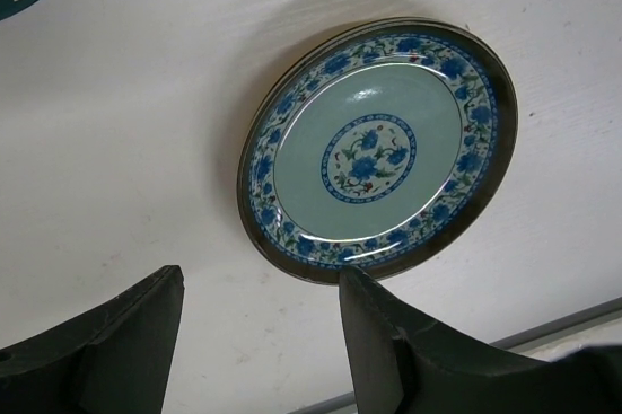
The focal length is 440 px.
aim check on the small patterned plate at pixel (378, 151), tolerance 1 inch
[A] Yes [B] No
B

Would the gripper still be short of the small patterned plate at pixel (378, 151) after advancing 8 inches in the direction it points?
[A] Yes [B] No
B

